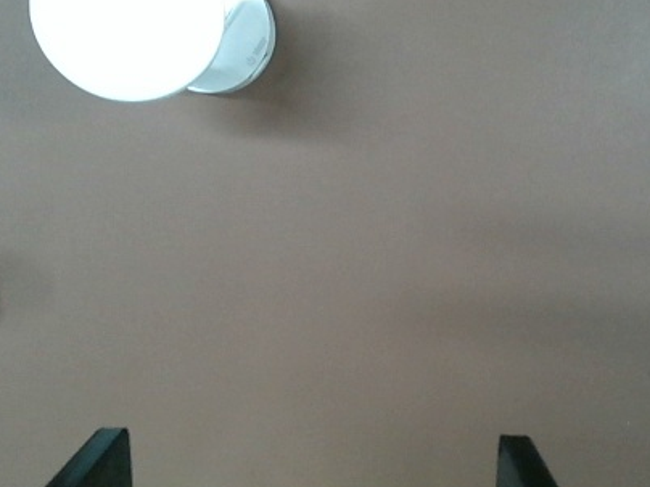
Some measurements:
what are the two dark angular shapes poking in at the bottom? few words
gripper fingertips
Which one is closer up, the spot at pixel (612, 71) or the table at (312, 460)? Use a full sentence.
The spot at pixel (612, 71) and the table at (312, 460) differ in depth, and the closer of them is the spot at pixel (612, 71).
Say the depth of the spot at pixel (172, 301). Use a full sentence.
The spot at pixel (172, 301) has a depth from the camera of 66.3cm.
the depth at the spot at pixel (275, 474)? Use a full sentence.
Measured from the camera, the spot at pixel (275, 474) is 70.0cm away.
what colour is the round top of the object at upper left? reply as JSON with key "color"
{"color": "white"}
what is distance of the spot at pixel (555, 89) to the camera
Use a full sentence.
The spot at pixel (555, 89) sits 59.5cm from the camera.
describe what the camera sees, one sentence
A plain brownish-grey surface with a bright white round-topped object, likely a container, at the top left and two dark gripper fingertips at the bottom edge.
